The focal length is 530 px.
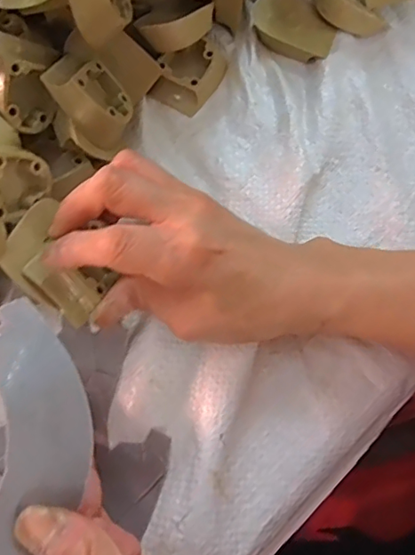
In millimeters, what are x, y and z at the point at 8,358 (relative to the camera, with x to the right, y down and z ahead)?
(-78, 31, 206)

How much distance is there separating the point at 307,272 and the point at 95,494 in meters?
0.142

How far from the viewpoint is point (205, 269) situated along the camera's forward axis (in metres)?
0.230

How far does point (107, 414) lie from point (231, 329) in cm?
8.5

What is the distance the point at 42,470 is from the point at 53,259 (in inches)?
3.45

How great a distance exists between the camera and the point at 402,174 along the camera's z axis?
0.325 meters

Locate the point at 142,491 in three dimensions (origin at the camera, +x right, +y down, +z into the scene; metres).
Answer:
(-0.033, 0.106, 0.271)

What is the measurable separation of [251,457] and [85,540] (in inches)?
4.54

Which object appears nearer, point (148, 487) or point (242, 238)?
point (242, 238)

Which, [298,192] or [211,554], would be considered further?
[298,192]

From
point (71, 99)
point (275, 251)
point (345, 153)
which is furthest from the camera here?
point (345, 153)

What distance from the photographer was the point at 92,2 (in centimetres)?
26.4

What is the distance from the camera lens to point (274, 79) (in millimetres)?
344

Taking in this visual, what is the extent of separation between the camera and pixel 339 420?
28.9cm

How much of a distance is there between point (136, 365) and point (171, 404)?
0.028m

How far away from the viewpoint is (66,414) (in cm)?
20.5

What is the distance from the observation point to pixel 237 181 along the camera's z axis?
32.2cm

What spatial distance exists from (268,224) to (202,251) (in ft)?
0.304

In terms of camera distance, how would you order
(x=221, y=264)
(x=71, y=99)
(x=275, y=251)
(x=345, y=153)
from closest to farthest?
(x=221, y=264), (x=275, y=251), (x=71, y=99), (x=345, y=153)

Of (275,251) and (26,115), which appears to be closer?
(275,251)

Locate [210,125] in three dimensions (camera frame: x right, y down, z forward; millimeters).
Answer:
(2, -99, 338)

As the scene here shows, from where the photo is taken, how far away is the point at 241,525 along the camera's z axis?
10.71 inches

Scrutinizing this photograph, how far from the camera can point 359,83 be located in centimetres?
34.1
